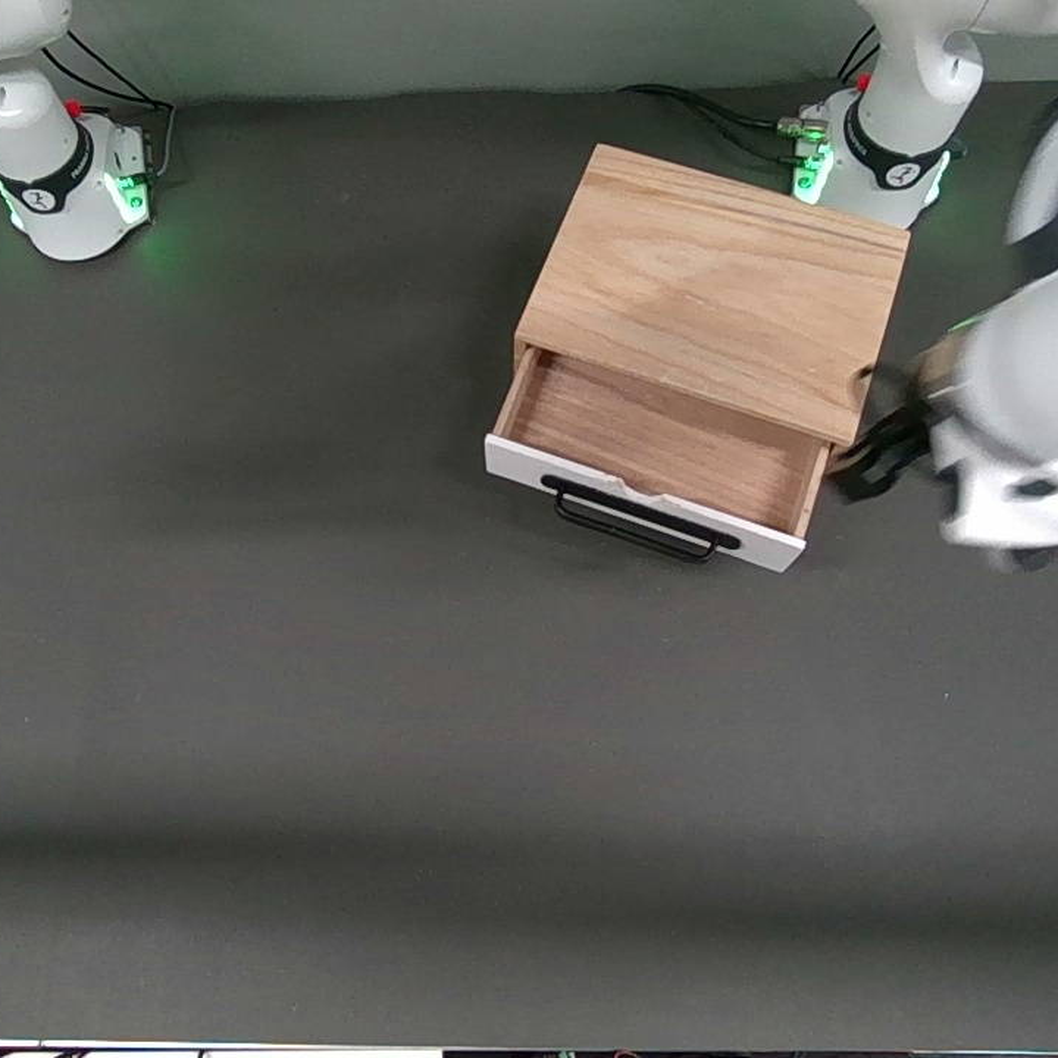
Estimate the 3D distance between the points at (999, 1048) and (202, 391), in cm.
109.8
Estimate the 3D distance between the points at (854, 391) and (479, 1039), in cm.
72.5
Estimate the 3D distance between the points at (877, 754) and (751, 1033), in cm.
30.6
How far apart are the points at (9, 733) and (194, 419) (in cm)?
41.7
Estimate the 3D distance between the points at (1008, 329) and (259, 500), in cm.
84.6
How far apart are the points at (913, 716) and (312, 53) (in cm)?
111.2
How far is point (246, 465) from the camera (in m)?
1.15
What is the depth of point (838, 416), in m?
0.91
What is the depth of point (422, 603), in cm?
108.7
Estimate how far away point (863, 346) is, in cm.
93.6
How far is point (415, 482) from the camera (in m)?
1.14
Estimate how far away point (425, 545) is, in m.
1.11
